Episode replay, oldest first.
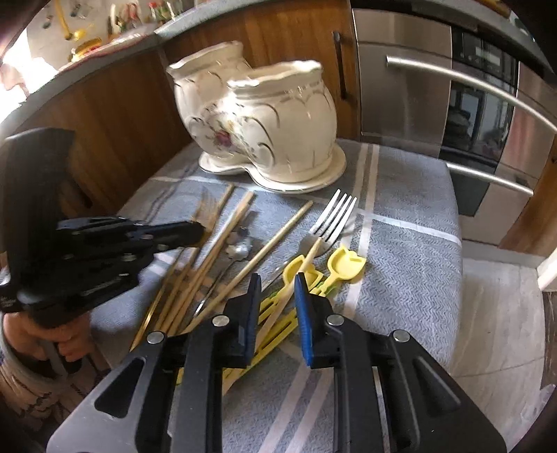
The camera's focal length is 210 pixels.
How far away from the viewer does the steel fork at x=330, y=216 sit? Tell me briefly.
0.177 metres from the camera.
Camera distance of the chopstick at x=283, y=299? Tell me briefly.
Depth: 0.129 metres.
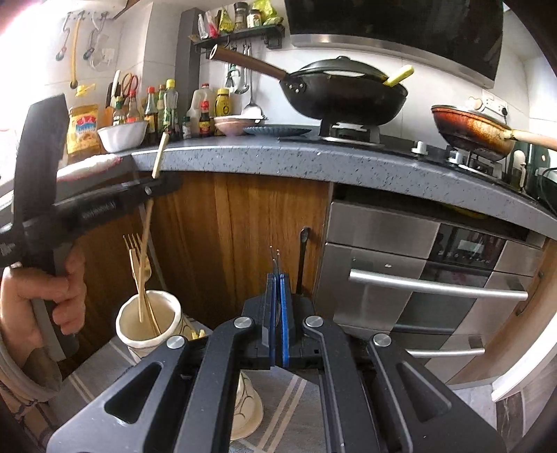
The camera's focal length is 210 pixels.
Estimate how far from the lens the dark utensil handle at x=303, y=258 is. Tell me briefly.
Close to 0.383 metres.
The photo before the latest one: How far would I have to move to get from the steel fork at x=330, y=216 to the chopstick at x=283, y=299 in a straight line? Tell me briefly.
It comes to 0.084 metres.
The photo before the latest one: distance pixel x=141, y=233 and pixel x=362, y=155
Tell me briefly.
They're about 0.238 metres apart.
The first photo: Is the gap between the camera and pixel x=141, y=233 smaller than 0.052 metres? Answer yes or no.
no
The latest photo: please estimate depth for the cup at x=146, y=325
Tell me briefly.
0.208 metres, roughly.
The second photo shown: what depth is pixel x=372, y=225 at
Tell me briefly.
0.333 metres.
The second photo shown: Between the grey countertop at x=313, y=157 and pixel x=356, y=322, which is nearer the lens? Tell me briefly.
the grey countertop at x=313, y=157
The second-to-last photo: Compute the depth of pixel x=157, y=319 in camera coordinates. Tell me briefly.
Its depth is about 0.141 metres.
